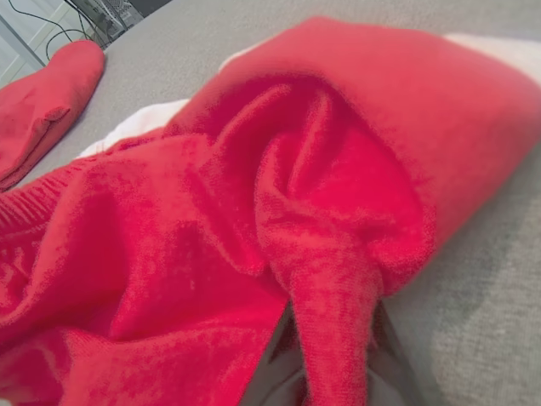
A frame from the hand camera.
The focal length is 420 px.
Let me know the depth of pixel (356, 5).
18.2 cm.

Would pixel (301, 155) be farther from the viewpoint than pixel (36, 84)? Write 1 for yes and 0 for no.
0

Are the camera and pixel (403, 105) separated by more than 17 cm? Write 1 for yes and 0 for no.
0

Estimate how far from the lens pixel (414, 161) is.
7.4 cm.

